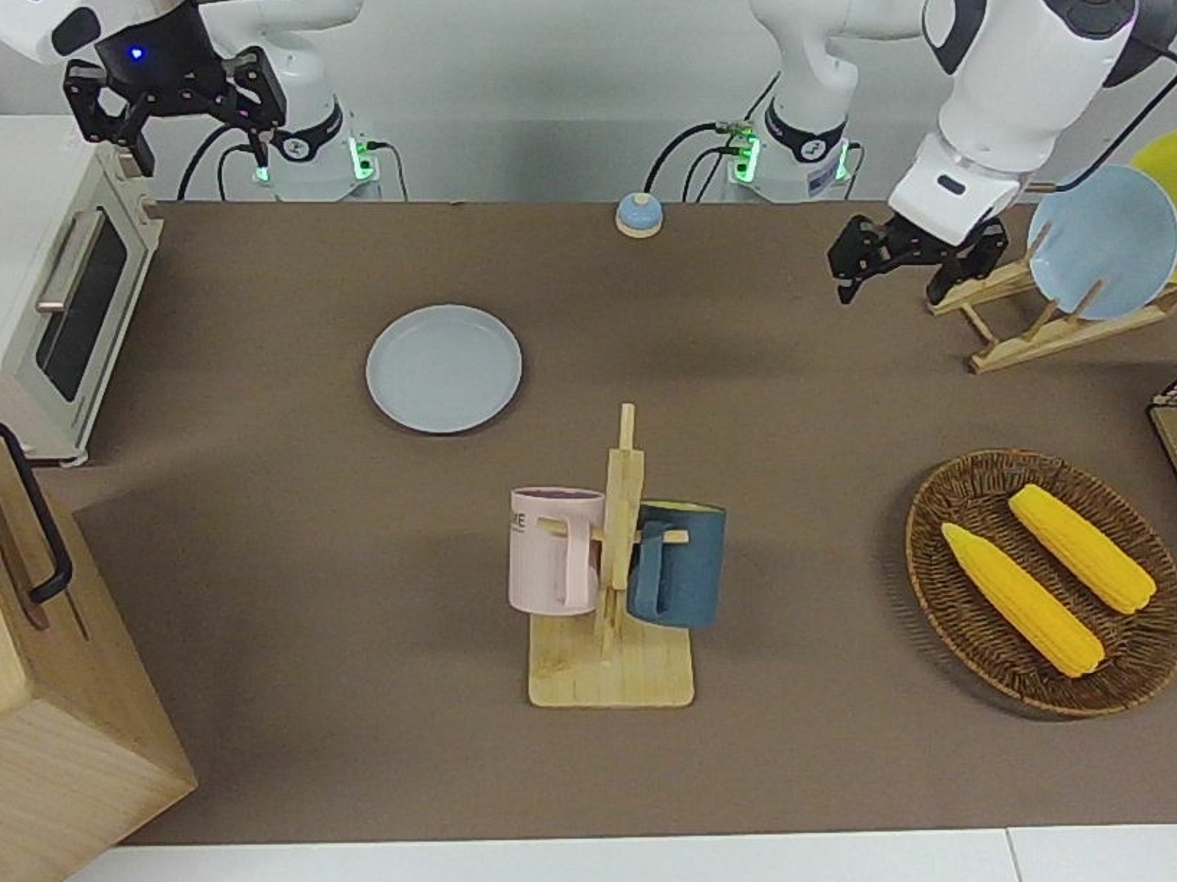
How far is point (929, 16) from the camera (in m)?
0.70
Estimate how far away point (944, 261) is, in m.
0.80
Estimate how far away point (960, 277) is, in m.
0.83
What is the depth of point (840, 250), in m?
0.81
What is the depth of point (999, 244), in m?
0.79
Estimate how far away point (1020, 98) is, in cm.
61.7
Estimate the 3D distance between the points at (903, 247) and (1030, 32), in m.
0.23
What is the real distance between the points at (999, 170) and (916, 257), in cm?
13.2
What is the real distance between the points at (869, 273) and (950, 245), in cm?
8.3
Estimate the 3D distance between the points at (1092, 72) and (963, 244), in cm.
18.3
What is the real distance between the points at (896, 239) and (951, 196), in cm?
10.8
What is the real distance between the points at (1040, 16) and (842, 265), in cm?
26.9
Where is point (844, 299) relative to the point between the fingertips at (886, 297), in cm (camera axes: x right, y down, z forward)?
-4.8, 0.3, -2.1
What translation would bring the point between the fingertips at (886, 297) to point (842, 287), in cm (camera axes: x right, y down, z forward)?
-5.3, -0.8, -2.8
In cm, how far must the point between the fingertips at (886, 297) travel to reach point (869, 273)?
6.9
